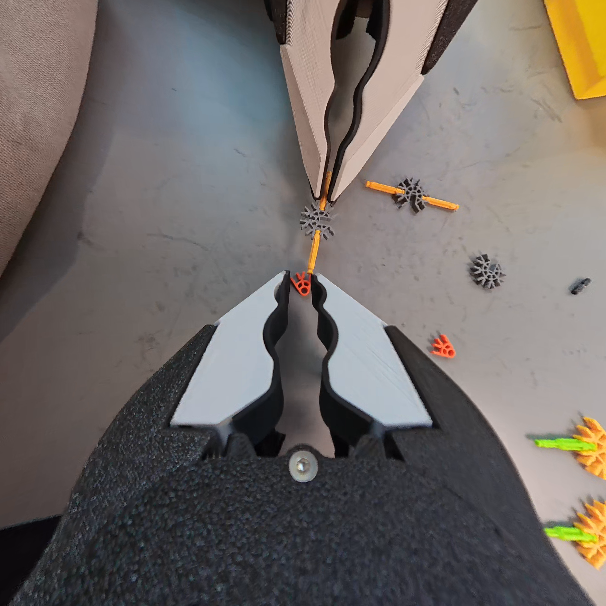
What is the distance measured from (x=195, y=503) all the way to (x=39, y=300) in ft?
0.536

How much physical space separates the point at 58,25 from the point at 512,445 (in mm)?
337

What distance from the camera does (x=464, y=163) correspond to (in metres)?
0.174

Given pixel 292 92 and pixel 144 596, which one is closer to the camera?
pixel 144 596

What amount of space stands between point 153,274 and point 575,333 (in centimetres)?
27.3

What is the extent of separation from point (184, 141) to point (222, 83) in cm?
4.6

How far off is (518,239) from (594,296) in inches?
2.58

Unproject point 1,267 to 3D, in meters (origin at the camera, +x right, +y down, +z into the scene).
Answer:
(-0.153, -0.018, 0.129)

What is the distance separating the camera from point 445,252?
0.549 ft

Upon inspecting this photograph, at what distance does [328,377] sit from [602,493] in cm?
22.5

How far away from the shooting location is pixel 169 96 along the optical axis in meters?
0.159

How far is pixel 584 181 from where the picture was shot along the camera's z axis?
0.181 m

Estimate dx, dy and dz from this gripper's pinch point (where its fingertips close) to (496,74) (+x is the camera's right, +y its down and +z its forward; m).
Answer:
(0.139, -0.150, 0.030)

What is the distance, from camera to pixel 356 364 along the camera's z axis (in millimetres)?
80

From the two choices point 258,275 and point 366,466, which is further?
point 258,275

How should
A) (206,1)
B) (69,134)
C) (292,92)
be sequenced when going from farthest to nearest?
1. (206,1)
2. (69,134)
3. (292,92)

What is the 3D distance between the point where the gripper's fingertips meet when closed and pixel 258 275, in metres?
0.027

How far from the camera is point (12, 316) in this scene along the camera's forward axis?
0.458ft

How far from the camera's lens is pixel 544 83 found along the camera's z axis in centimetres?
18.5

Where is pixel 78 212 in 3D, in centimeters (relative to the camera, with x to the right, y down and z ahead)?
(-13.0, -5.2, 14.8)

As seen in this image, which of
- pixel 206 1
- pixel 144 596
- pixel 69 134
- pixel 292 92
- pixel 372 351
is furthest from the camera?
pixel 206 1

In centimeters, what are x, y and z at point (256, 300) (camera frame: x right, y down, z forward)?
(-2.0, -0.1, 11.1)

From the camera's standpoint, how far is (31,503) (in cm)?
13.2

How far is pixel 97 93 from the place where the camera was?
155mm

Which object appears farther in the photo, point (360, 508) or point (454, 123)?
point (454, 123)

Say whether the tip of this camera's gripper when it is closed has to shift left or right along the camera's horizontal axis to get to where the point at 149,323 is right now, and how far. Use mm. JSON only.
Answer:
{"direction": "left", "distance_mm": 88}

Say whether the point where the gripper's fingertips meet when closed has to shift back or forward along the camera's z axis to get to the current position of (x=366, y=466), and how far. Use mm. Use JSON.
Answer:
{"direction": "back", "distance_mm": 101}
